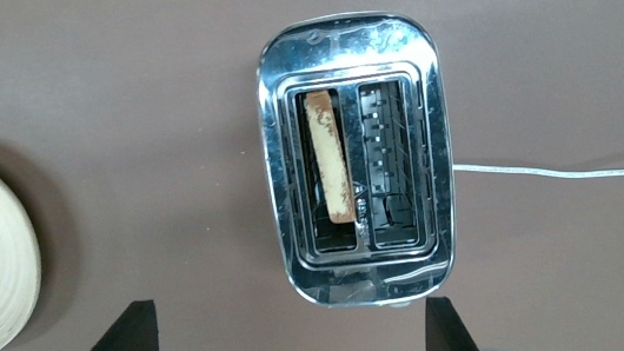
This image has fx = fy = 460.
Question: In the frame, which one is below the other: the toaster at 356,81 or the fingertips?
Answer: The fingertips.

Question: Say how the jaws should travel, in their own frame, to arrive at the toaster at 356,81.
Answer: 4.0 cm right, 8.3 cm up and 21.1 cm forward.

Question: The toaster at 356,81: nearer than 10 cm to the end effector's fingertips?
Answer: No.

